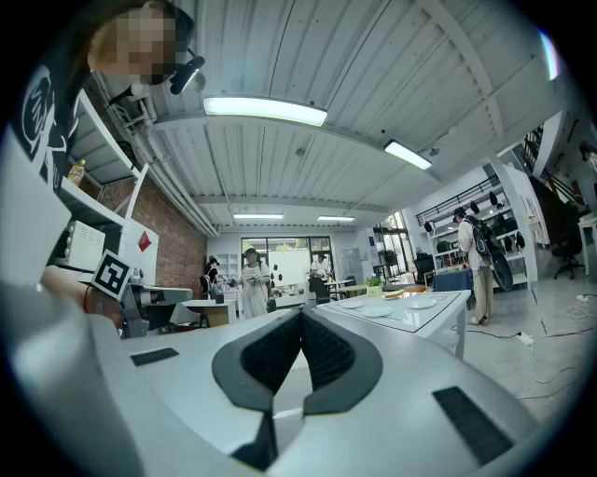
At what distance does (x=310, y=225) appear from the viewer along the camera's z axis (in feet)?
17.369

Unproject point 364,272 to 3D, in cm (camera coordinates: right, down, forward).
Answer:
(239.7, 120.9, 499.6)

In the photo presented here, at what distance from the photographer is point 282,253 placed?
5018mm

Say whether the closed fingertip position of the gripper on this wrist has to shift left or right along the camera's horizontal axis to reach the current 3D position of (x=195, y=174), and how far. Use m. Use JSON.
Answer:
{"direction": "left", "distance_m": 1.957}

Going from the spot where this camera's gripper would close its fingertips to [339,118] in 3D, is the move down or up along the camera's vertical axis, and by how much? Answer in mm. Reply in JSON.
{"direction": "up", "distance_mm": 1679}

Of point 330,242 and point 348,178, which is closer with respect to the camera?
point 348,178

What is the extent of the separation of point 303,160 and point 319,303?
244.2 centimetres

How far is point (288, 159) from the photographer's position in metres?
2.186

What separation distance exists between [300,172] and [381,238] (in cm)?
435.2

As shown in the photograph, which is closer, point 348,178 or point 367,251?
point 348,178

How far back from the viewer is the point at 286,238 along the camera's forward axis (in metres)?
5.162

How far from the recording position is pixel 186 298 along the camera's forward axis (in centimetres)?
21.6

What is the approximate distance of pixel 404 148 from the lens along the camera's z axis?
60.17 inches

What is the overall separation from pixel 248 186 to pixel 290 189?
36.08 inches

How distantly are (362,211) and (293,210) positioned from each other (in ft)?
6.803

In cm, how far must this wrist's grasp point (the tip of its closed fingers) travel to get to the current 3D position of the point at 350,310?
79.5

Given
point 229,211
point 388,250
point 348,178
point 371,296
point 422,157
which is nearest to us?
point 371,296

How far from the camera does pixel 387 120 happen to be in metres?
1.446

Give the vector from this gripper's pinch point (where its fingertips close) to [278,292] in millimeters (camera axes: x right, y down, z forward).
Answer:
(-772, 1731, 4563)

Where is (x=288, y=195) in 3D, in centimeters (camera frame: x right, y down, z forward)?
(-29.2, -108.8, 325.2)

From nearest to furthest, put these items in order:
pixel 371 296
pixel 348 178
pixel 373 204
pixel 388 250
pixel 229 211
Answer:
1. pixel 371 296
2. pixel 348 178
3. pixel 229 211
4. pixel 373 204
5. pixel 388 250

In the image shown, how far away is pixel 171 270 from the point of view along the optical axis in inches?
82.87

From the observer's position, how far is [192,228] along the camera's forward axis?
3173 millimetres

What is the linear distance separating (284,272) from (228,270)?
1.914 metres

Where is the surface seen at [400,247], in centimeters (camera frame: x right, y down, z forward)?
(423.4, 28.3, 524.5)

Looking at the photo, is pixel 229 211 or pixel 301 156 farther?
pixel 229 211

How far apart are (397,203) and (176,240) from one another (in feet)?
19.739
